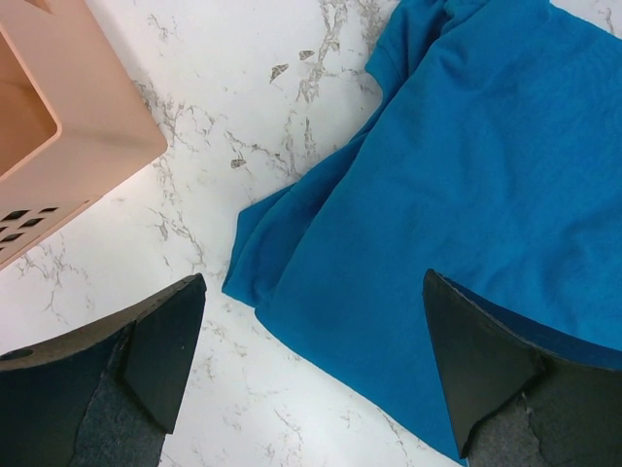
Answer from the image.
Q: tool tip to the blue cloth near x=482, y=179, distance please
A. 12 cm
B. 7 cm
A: A
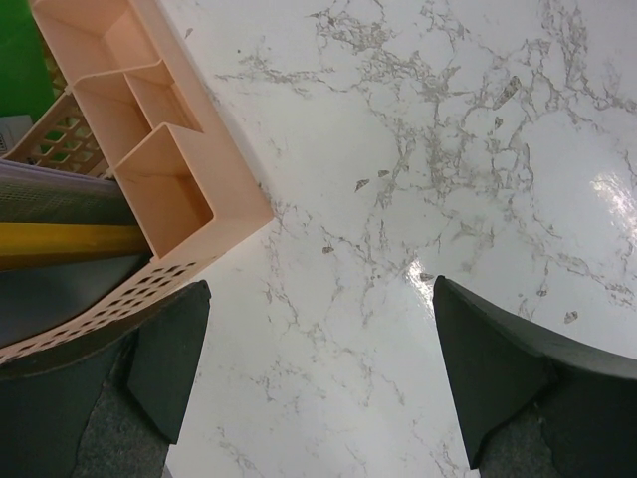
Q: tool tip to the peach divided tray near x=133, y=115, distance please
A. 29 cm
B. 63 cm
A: A
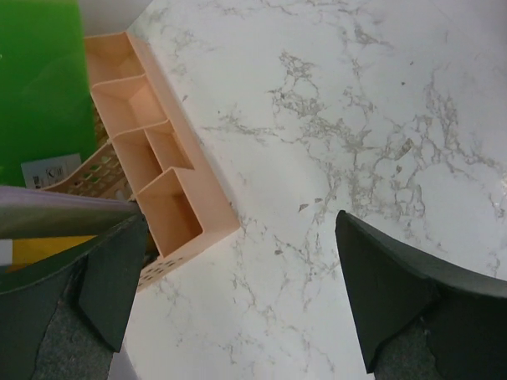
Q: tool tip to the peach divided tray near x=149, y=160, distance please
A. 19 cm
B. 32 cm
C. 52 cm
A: B
